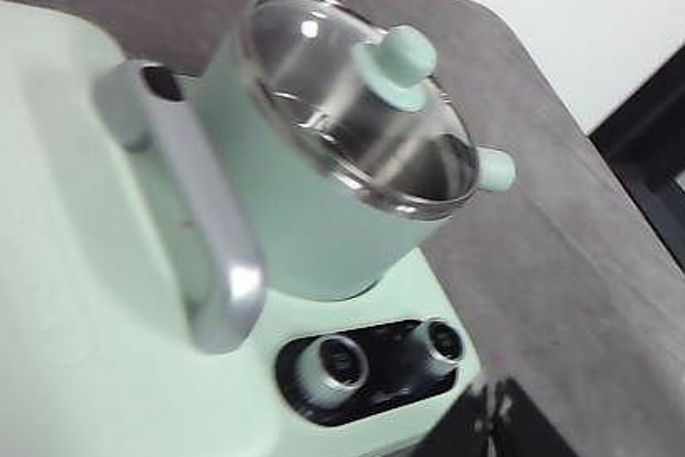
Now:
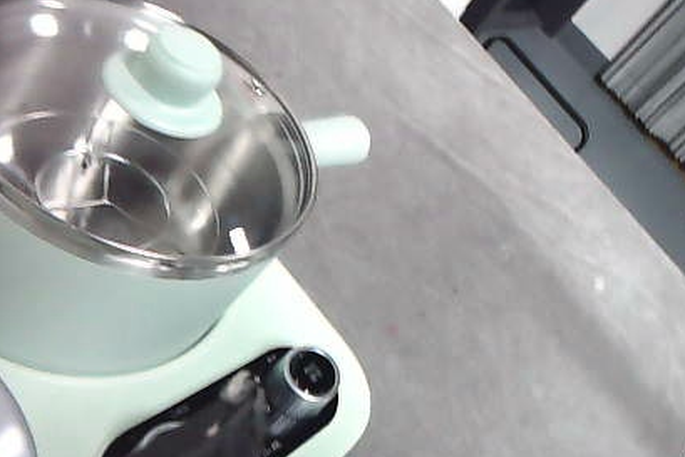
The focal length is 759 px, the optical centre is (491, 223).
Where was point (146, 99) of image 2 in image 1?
[379, 76]
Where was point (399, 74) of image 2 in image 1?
[529, 160]
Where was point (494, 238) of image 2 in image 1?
[595, 311]
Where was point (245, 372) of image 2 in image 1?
[388, 327]
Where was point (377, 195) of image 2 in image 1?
[499, 247]
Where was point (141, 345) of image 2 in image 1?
[324, 273]
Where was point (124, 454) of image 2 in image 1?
[296, 353]
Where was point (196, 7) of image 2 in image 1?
hidden
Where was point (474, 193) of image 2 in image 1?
[581, 270]
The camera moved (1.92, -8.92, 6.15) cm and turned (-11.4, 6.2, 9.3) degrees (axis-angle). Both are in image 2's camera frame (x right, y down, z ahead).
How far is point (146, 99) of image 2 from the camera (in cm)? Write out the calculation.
In image 1: (379, 76)
Lens distortion: small
With the camera's turn undone = (379, 76) rotated by (11.4, -6.2, -9.3) degrees = (247, -65)
Disparity in y = -65 - 99 = -164 px
Pixels from centre = -65 - 223 = -288 px
Depth = (focal length * move down - pixels from centre * move ahead) / disparity = (759 * (-8.92) - (-288) * 6.15) / (-164) = (-6770.28 - (-1771.2)) / (-164) = -4999.08 / (-164) = 30.5 cm
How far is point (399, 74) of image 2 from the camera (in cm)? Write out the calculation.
In image 1: (529, 160)
Lens distortion: small
With the camera's turn undone = (529, 160) rotated by (11.4, -6.2, -9.3) degrees = (423, 5)
Disparity in y = 5 - 74 = -69 px
Pixels from centre = 5 - 223 = -218 px
Depth = (focal length * move down - pixels from centre * move ahead) / disparity = (759 * (-8.92) - (-218) * 6.15) / (-69) = (-6770.28 - (-1340.7)) / (-69) = -5429.58 / (-69) = 78.7 cm
